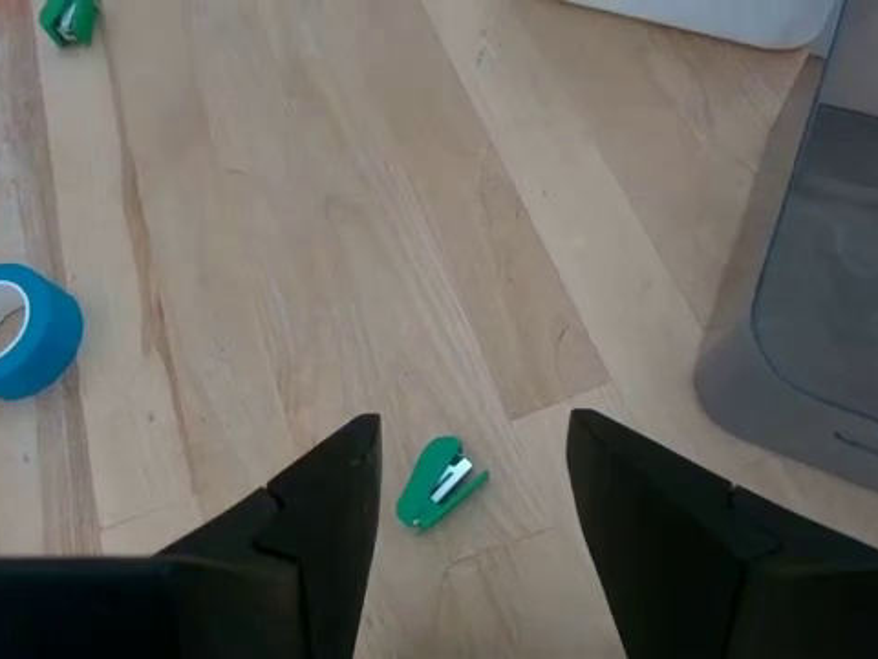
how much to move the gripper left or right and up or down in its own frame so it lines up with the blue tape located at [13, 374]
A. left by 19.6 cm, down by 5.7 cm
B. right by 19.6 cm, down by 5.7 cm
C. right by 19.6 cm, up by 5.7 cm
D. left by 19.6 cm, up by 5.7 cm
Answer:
A
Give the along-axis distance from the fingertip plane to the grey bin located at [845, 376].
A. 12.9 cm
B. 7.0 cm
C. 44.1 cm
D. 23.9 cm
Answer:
A
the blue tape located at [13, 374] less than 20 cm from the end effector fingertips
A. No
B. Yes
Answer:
A
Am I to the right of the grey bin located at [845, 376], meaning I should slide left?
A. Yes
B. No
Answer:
B
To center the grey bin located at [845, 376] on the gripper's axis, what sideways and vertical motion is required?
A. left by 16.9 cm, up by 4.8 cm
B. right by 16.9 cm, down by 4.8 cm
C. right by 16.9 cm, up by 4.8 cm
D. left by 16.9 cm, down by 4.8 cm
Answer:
B
